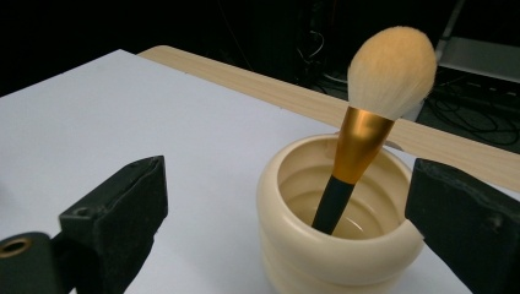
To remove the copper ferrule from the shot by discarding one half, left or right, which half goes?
Right

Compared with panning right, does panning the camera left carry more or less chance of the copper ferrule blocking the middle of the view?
Less

